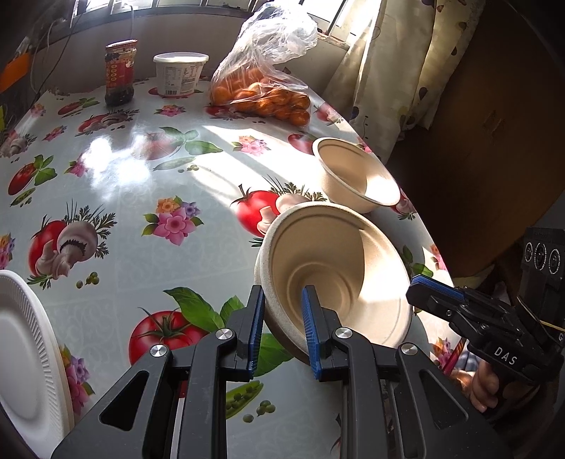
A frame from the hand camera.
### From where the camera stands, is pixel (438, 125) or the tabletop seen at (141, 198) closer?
the tabletop seen at (141, 198)

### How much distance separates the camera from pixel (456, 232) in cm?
roughly 71.2 cm

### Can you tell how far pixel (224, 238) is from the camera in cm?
roughly 19.6 cm

